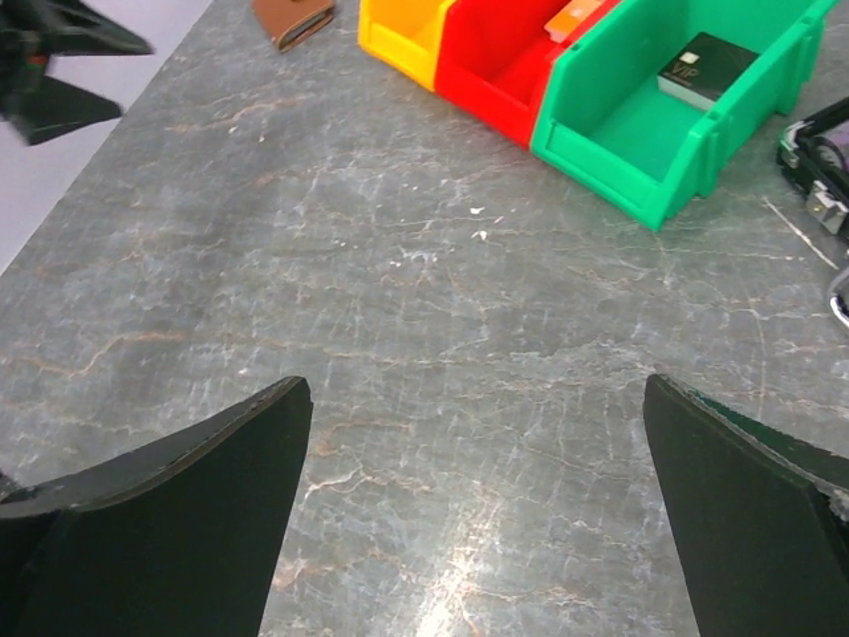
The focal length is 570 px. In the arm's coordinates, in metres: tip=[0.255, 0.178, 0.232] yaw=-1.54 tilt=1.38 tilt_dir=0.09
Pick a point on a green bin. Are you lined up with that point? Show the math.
Green bin: at (626, 138)
Where the gripper would land, going straight down: (589, 518)
Error right in the picture ~ 0.054 m
Error up in the picture ~ 0.274 m
Picture right, in the arm's axes = (cos(yaw), sin(yaw)) = (cos(-1.54), sin(-1.54)) = (0.031, -1.000)
Picture up, in the arm's axes = (-sin(yaw), cos(yaw)) = (1.000, 0.031)
Move = error right * picture right + error up * picture up = 0.054 * (0.031, -1.000) + 0.274 * (1.000, 0.031) = (0.276, -0.046) m
Target = tip + move = (0.255, 0.178) + (0.276, -0.046) = (0.531, 0.132) m
Length of the move = sqrt(0.276**2 + (-0.046)**2) = 0.280 m
Lined up (within 0.02 m)? 0.280 >= 0.02, so no
